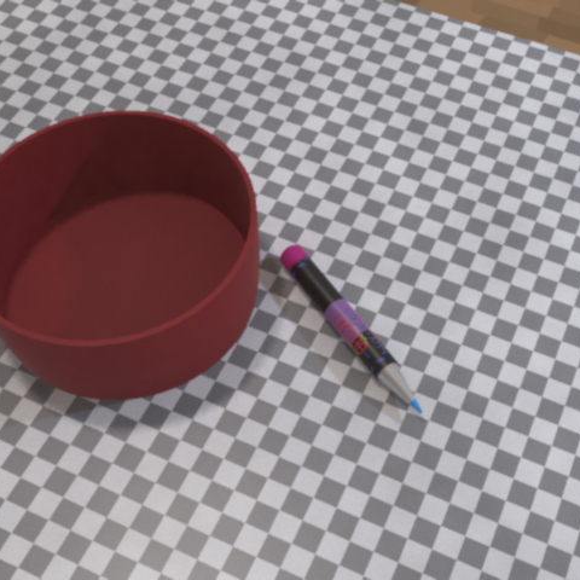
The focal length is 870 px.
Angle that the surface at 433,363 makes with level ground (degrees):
0
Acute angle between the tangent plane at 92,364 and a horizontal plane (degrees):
89
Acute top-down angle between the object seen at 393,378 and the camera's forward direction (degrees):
30
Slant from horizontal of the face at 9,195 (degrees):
88
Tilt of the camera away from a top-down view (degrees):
34
